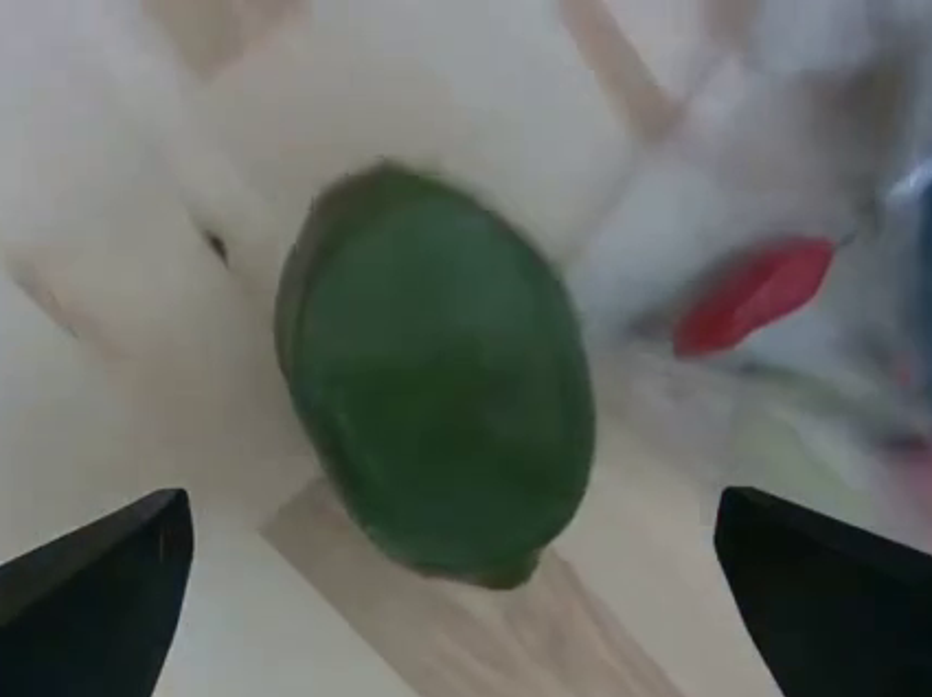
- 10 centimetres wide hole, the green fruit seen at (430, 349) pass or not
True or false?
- True.
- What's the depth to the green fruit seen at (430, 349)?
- 11.3 centimetres.
